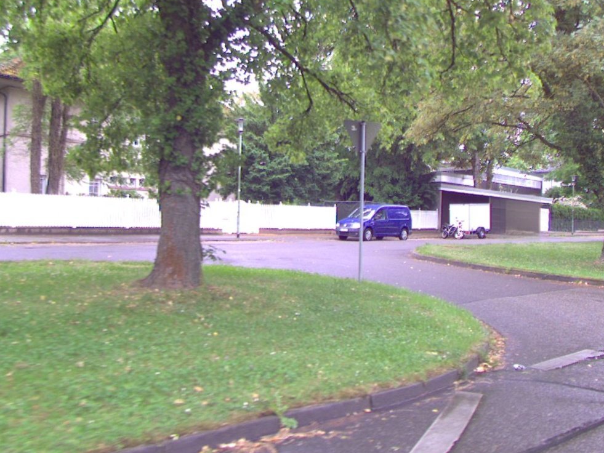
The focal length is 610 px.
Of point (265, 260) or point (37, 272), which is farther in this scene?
point (265, 260)

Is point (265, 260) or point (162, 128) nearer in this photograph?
point (162, 128)

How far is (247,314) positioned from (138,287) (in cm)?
165

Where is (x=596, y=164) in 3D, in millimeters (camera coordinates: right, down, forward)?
(8827, -1816, 18756)

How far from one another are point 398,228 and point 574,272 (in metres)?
16.1

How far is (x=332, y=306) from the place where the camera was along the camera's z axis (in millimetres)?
8829

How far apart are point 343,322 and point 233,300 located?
1.49m

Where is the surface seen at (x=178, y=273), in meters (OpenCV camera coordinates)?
(-1.73, 0.64, 8.52)

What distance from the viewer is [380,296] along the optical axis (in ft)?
33.2

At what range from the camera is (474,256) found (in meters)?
18.0

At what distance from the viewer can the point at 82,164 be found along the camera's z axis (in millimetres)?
12552

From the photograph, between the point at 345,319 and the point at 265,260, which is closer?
the point at 345,319

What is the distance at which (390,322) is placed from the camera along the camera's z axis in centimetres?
777

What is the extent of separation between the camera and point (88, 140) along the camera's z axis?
11932 mm

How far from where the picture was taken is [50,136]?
24.5 m

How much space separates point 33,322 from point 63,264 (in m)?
6.00

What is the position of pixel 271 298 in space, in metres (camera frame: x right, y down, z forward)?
(-0.46, 1.01, 8.97)

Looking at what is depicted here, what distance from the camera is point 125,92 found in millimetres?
8538

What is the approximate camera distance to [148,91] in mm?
8616

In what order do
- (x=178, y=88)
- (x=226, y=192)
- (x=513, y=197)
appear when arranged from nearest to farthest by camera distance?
(x=178, y=88)
(x=226, y=192)
(x=513, y=197)

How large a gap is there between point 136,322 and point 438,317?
421cm

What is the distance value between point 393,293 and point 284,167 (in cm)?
2177

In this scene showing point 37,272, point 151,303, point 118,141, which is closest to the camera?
point 151,303
